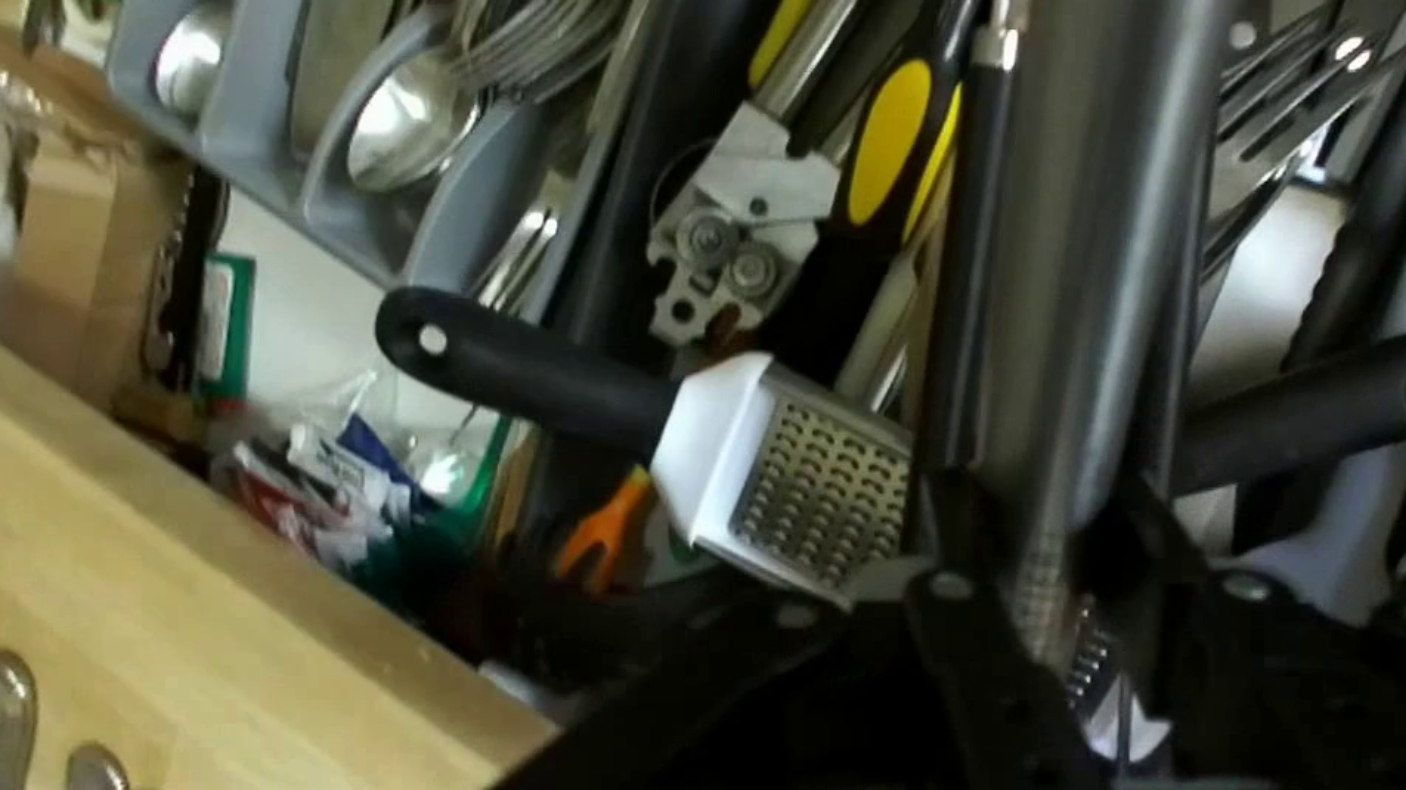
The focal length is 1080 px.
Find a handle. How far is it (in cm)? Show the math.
Pixel: (482, 356)
Endpoints: (378, 315), (662, 426)
Span in pixels = √((662 − 378)² + (426 − 315)²) = 305 px
Physical span ≈ 8.7 cm
Depth = focal length × physical span ÷ span in pixels = 1080 × 8.7 ÷ 305 = 30.8 cm
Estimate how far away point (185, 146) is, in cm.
46.0
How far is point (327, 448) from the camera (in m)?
0.465
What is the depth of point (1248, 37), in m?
0.309
